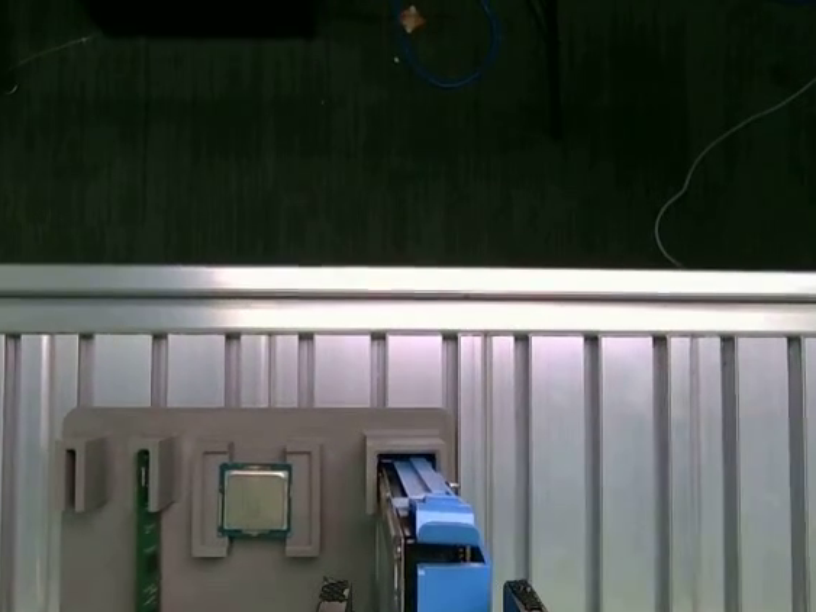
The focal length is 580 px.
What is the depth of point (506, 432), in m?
0.314
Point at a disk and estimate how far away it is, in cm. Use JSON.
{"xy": [432, 559], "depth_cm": 16.1}
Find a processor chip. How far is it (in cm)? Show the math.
Location: (255, 501)
Edge pixels: (255, 464), (255, 537)
Apparent size = 537 - 464 = 73 px
Actual size: about 3.6 cm
Depth = focal length * actual size / apparent size = 580 * 3.6 / 73 = 28.6 cm
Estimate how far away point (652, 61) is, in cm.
118.2
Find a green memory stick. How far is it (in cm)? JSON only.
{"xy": [147, 559], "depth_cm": 27.9}
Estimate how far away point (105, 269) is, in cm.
30.7
